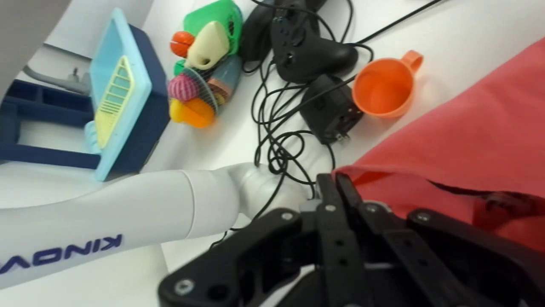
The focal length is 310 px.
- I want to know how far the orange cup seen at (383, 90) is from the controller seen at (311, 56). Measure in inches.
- 4.0 inches.
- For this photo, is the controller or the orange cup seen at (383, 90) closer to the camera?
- The orange cup.
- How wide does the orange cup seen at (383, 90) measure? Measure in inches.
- 2.2 inches.
